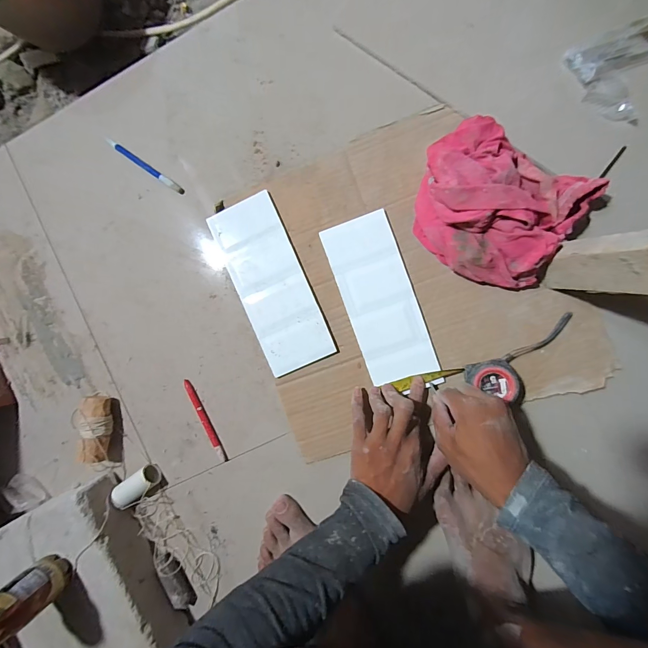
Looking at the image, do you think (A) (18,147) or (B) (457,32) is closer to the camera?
(B) (457,32)

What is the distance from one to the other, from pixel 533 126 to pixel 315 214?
30.3cm

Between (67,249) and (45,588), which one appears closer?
(45,588)

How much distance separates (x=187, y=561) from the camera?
503 millimetres

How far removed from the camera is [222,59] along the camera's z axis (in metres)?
0.480

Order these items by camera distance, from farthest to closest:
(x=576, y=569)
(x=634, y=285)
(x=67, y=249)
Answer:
1. (x=67, y=249)
2. (x=634, y=285)
3. (x=576, y=569)

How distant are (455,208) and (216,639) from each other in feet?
1.567

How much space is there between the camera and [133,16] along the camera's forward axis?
550 millimetres

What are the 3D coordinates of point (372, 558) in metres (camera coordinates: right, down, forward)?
(0.051, 0.248, 0.356)

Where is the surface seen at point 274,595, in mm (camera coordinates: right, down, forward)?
(-46, 252, 313)

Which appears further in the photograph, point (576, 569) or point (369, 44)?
point (369, 44)

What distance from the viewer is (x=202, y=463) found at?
1.639 feet

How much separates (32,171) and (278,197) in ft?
1.286

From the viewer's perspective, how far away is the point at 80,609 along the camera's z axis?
1.419 ft

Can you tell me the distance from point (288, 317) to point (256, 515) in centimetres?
29.9

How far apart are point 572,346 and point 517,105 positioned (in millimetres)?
324

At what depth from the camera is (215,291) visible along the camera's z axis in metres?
0.498

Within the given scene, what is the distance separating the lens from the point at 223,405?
495 millimetres

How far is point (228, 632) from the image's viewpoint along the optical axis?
0.290 meters

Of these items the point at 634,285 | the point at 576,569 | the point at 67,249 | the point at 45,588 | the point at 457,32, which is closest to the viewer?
the point at 576,569

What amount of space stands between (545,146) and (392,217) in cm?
21.1

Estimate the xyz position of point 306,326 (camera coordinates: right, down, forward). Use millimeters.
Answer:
(-25, 4, 469)

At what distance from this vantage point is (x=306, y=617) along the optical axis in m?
0.312
